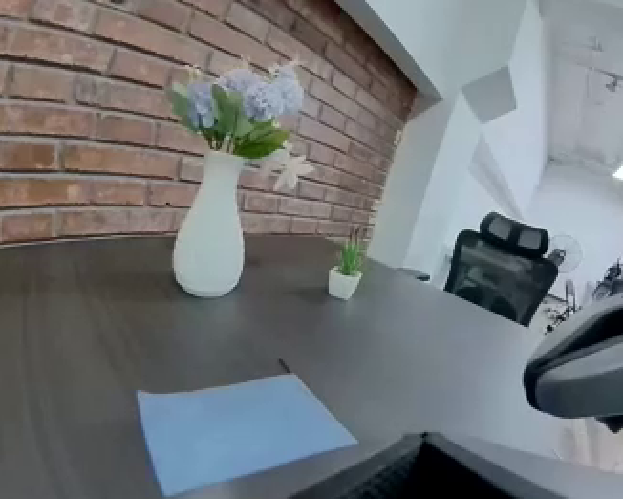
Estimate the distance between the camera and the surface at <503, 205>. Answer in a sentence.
Along the camera's viewing axis, the surface at <503, 205> is 324.1 cm out.
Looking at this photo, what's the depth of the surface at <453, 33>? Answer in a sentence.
The camera sees the surface at <453, 33> at a depth of 95.5 cm.
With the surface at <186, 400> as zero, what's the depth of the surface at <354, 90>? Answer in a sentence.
The surface at <354, 90> is more remote from the camera than the surface at <186, 400> by 70.1 cm.
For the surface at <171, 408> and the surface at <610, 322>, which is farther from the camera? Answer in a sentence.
Of the surface at <171, 408> and the surface at <610, 322>, the camera is farther from the surface at <171, 408>.
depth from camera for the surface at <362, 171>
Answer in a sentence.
The z-distance from the camera to the surface at <362, 171> is 112.6 cm.
